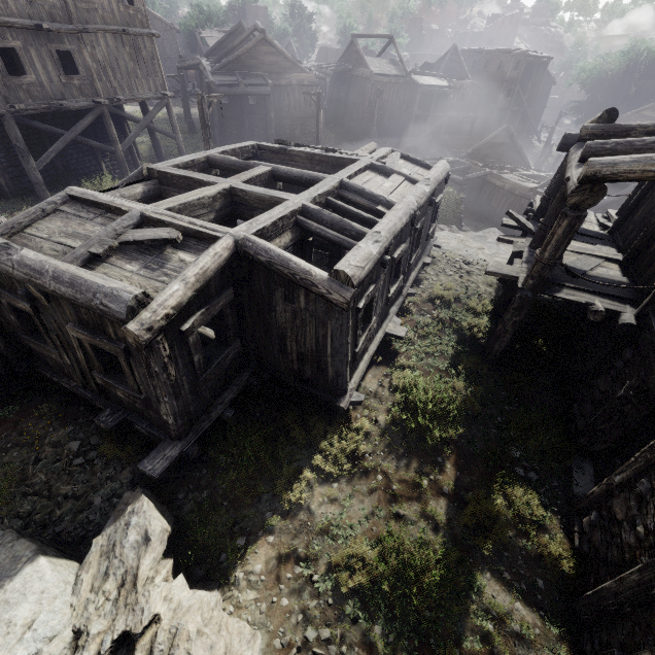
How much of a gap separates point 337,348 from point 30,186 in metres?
20.5

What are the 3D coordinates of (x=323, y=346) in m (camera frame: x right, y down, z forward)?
(-0.07, 0.38, 6.54)

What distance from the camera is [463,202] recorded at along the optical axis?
3085 centimetres

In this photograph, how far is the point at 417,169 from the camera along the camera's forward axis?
1175cm

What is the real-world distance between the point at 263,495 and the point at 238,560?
41.2 inches

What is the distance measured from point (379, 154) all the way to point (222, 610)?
40.9 feet

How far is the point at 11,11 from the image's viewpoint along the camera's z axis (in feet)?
43.8

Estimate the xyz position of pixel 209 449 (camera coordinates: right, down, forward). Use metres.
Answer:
(-2.42, 2.50, 6.75)

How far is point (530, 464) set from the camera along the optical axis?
683 cm

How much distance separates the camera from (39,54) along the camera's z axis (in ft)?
47.4

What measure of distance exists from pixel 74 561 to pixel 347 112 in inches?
1838

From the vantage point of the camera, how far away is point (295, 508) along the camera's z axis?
19.6 ft

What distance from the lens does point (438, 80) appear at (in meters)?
37.0

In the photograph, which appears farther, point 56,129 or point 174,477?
point 56,129

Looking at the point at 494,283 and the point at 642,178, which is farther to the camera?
the point at 494,283

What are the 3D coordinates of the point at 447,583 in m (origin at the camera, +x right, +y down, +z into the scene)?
(1.81, 3.87, 4.98)

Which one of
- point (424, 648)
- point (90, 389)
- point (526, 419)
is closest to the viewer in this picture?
point (424, 648)

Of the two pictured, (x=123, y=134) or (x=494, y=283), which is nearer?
(x=494, y=283)

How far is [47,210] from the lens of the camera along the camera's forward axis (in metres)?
7.01

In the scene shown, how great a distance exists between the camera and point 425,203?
9.89m

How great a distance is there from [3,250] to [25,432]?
12.3 ft

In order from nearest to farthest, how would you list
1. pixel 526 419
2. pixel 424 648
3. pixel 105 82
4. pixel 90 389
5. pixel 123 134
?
pixel 424 648
pixel 90 389
pixel 526 419
pixel 105 82
pixel 123 134

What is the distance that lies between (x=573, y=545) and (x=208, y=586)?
6023 mm
